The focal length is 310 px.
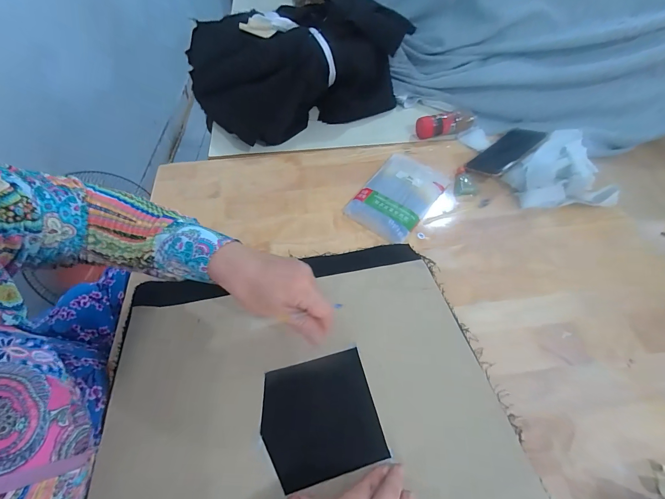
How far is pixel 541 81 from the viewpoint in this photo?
0.599m

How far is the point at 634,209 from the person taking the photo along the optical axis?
1.709 feet

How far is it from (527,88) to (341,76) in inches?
14.32

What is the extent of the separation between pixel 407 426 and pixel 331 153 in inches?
18.55

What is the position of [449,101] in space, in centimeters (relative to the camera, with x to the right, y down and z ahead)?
(24.7, -31.5, 66.1)

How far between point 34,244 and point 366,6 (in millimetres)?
662

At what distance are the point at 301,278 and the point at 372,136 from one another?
0.433 meters

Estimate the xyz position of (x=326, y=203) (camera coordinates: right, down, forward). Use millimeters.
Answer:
(-10, -77, 526)

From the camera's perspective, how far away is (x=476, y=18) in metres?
0.632

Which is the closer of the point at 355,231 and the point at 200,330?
the point at 200,330

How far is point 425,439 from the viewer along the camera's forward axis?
327mm

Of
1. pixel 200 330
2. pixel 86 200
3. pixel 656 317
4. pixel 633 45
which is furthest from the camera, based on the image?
pixel 633 45

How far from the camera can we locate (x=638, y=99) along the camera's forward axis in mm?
585

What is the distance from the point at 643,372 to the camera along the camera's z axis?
38.2 cm

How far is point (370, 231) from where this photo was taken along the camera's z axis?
49.6 centimetres

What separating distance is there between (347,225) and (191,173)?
1.002 feet

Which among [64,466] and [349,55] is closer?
[64,466]

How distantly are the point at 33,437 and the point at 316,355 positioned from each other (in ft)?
0.801

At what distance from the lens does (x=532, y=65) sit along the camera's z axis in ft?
1.976

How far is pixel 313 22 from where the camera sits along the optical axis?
22.66 inches

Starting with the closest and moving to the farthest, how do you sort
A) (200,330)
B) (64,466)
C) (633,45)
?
(64,466), (200,330), (633,45)

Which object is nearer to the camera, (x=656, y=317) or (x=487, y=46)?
(x=656, y=317)

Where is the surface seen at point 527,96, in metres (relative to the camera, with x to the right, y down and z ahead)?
(0.386, -0.303, 0.618)
